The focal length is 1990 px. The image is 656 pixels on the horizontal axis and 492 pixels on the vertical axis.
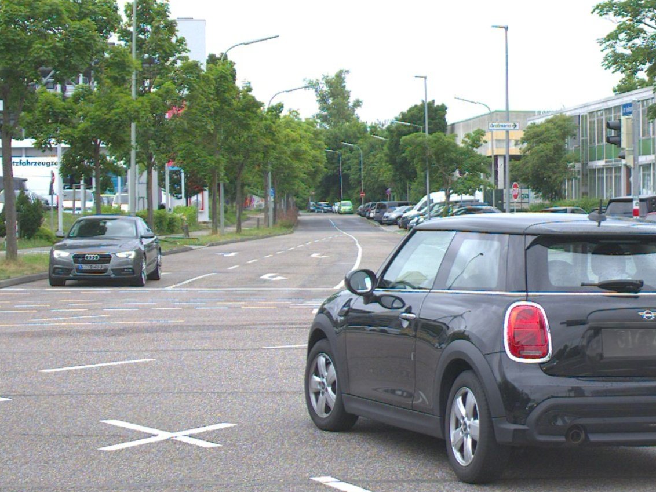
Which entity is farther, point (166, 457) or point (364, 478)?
point (166, 457)

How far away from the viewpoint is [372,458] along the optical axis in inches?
459

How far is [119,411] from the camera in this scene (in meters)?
14.0

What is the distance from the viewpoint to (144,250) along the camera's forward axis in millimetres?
38673

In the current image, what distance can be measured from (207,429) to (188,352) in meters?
5.71

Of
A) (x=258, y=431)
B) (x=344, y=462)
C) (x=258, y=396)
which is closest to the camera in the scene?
(x=344, y=462)

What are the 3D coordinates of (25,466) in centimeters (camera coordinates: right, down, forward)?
(-170, 124, 1125)

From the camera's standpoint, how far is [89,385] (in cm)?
1574

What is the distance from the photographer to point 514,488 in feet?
33.1

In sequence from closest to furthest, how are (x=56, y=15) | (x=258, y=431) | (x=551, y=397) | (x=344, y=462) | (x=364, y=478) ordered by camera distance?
(x=551, y=397) → (x=364, y=478) → (x=344, y=462) → (x=258, y=431) → (x=56, y=15)

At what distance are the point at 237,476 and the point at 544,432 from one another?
1.91 metres

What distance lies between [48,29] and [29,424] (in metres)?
34.3

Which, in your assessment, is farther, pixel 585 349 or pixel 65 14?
pixel 65 14

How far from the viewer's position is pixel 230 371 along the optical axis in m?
16.9

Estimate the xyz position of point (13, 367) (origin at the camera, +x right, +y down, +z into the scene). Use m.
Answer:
(-2.73, 1.04, 17.34)

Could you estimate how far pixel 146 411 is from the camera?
14.0m

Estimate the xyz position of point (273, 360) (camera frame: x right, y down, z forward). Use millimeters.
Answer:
(-494, 1029, 17969)

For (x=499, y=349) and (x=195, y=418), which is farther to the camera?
(x=195, y=418)

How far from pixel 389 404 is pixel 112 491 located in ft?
7.28

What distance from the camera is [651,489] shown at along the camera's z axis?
10.4m

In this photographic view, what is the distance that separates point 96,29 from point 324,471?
107ft

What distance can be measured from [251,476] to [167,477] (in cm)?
46

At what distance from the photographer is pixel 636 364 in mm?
9941
